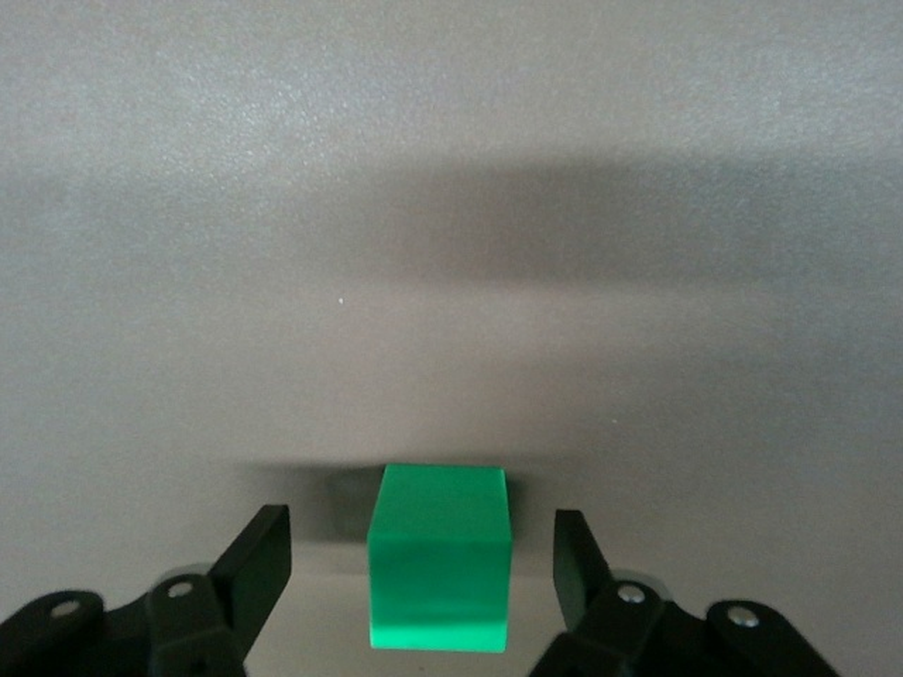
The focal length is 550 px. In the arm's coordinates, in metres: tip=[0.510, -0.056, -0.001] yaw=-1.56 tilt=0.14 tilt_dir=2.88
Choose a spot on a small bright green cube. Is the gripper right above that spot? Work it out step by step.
Small bright green cube: at (436, 576)
Spot straight below the gripper: (421, 551)
Offset right in the image ≈ 0.008 m
Offset up in the image ≈ 0.016 m, ignoring height (the point only appears below the landing spot because of the viewpoint)
Image right, in the arm's axes = (cos(yaw), sin(yaw)) = (cos(-1.56), sin(-1.56)) = (0.011, -1.000)
Image up, in the arm's axes = (-sin(yaw), cos(yaw)) = (1.000, 0.011)
Move = offset right * image right + offset up * image up = 0.008 * (0.011, -1.000) + 0.016 * (1.000, 0.011) = (0.016, -0.008) m
New position = tip + move = (0.510, -0.056) + (0.016, -0.008) = (0.526, -0.064) m
Distance to move = sqrt(0.016^2 + (-0.008)^2) = 0.018 m
Lined up (within 0.02 m)? 0.018 < 0.02, so yes
